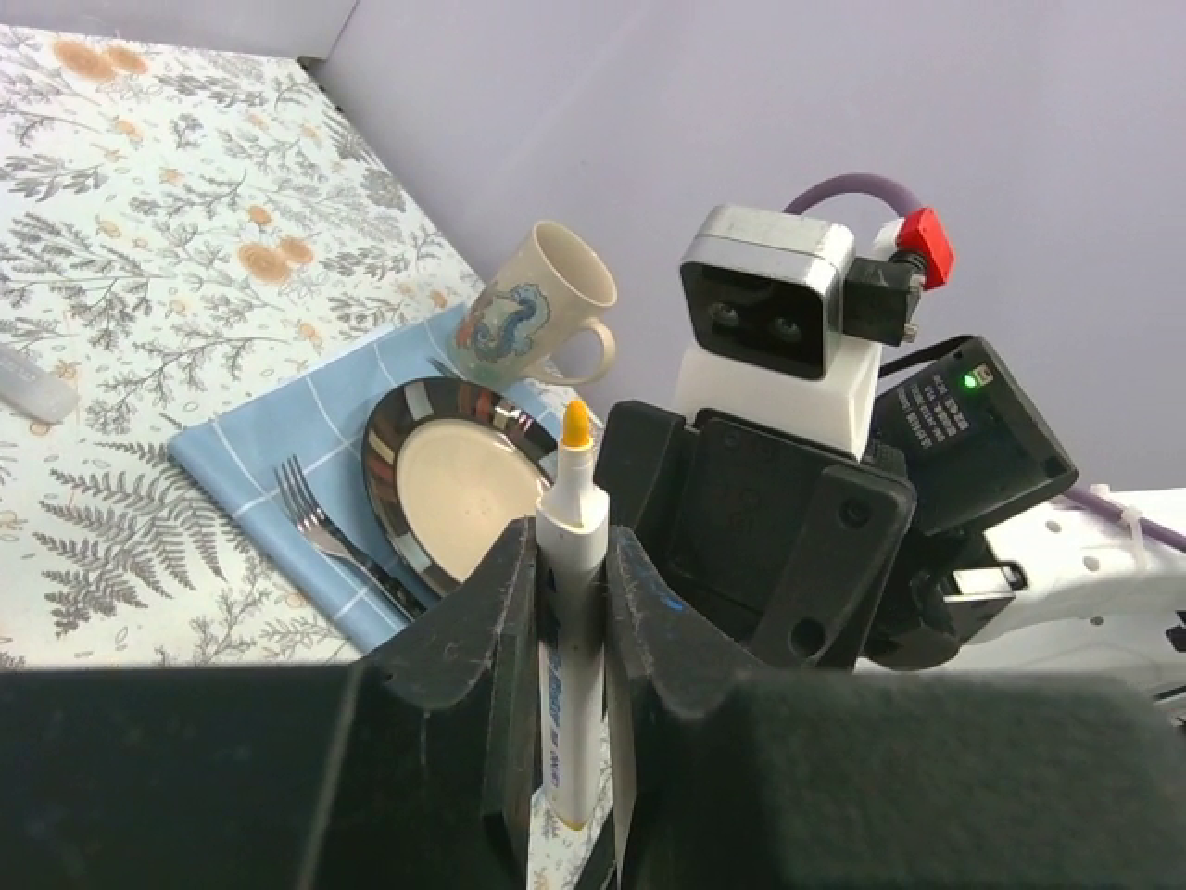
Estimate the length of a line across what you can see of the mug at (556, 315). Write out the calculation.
True size ~ 14.0 cm
Opposite edges: (503, 383), (601, 259)
Size in pixels = sqrt((601 - 503)**2 + (383 - 259)**2) = 158 px
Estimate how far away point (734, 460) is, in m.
0.20
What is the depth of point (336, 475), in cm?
48.9
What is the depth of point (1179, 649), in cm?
40.4
